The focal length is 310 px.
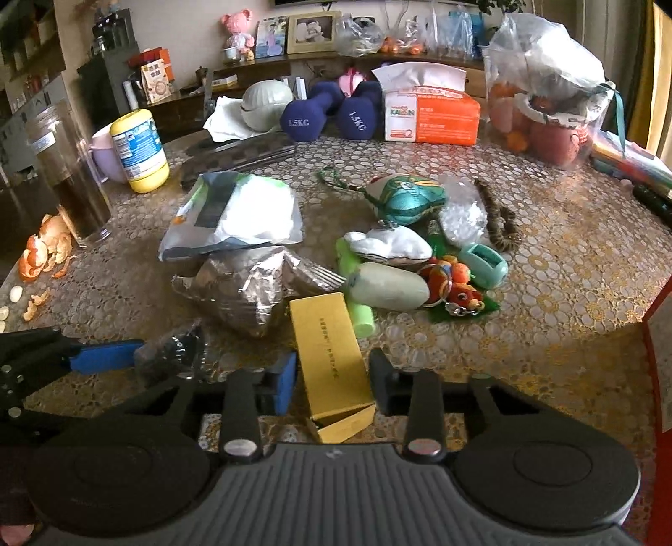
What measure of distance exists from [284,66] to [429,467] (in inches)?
75.45

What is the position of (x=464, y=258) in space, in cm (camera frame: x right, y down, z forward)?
(9.3, -1.5, 20.8)

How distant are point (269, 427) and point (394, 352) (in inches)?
3.30

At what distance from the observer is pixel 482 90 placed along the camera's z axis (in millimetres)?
1179

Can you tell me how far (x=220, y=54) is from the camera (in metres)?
1.594

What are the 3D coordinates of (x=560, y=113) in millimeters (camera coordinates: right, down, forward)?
(306, -224, 295)

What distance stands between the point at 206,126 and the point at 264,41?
1.670 meters

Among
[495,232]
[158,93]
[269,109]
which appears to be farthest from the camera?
[158,93]

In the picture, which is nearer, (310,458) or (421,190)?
(310,458)

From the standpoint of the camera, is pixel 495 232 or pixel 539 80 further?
pixel 539 80

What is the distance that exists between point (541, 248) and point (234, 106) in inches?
19.66

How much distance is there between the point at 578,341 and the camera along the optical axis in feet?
0.547

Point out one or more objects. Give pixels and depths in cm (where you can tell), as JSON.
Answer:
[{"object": "tall glass jar", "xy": [71, 177]}, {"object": "yellow tub", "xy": [140, 147], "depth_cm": 31.0}, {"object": "pale green case", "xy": [387, 290], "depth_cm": 18.3}, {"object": "long yellow box", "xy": [332, 366], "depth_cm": 12.8}, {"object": "crumpled silver pouch", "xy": [252, 294], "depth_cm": 16.0}, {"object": "tissue pack", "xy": [429, 114], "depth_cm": 35.1}]

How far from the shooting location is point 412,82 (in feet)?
1.160

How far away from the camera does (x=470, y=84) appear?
1.178 m

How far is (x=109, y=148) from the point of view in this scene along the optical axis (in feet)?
1.055

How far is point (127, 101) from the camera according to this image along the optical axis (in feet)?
5.599

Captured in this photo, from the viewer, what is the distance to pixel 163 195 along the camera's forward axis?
349mm
